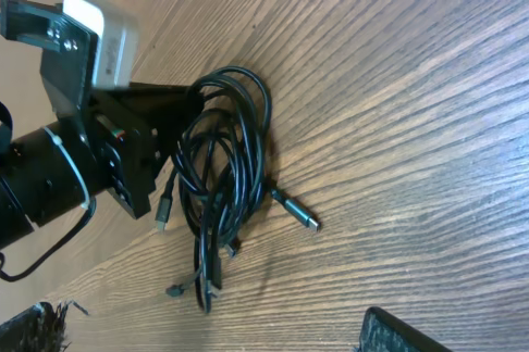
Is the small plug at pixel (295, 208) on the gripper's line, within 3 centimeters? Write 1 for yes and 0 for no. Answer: 0
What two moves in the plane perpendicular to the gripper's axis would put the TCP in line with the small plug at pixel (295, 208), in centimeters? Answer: Right 5.3 centimeters, down 3.6 centimeters
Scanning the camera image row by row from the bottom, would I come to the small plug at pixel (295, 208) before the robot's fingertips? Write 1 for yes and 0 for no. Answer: 0
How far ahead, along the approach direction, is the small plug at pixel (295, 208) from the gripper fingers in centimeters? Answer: Approx. 14.1 centimeters
